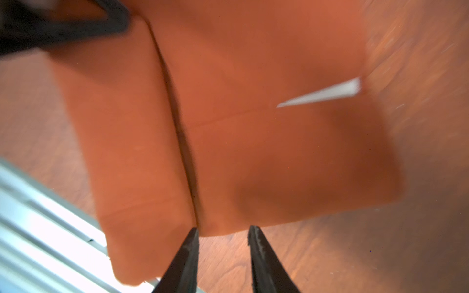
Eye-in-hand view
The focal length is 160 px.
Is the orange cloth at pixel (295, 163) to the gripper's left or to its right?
Confirmed: right.

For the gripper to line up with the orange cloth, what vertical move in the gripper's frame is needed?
Estimate: 0.1 centimetres up.

